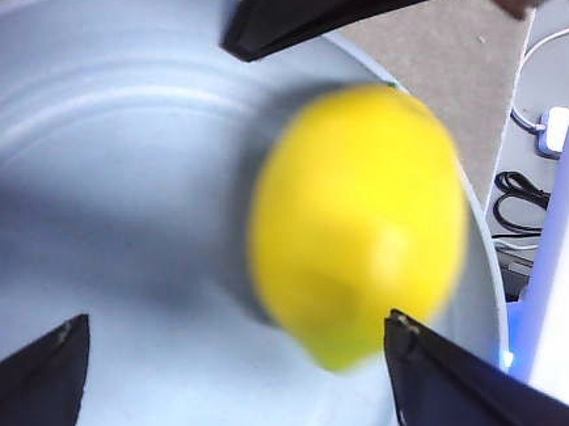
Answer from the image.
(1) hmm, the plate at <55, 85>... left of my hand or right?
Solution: left
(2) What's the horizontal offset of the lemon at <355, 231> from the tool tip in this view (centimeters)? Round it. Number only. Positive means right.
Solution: +3
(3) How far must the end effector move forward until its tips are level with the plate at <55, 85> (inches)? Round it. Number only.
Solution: 4
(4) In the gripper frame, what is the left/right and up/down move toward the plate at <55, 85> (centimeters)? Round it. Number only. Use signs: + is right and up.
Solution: -6, +4
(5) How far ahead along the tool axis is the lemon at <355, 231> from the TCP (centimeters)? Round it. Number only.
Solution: 6
